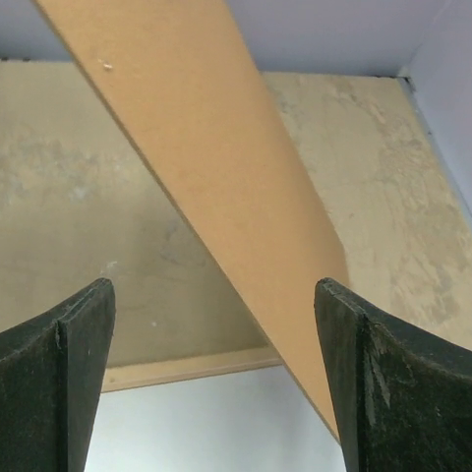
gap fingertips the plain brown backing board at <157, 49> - 0.13 m
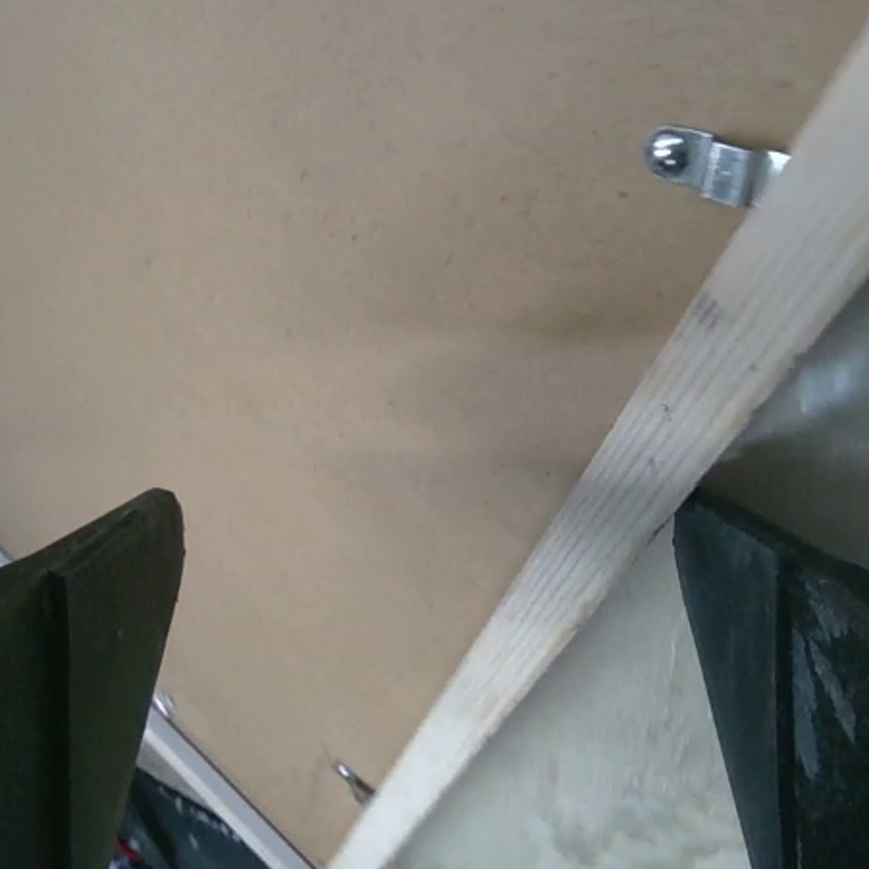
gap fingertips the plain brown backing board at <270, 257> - 0.07 m
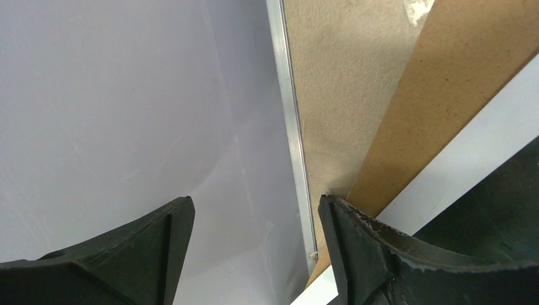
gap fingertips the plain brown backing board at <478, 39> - 0.11 m
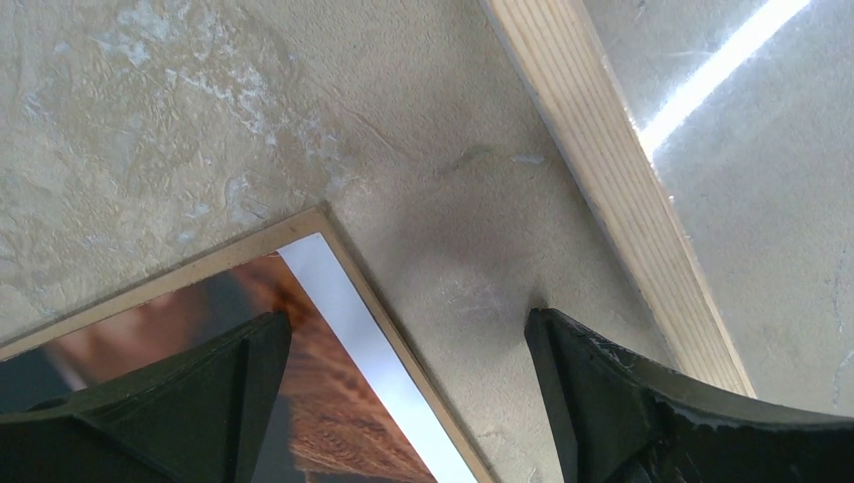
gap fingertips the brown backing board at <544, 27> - 0.10 m
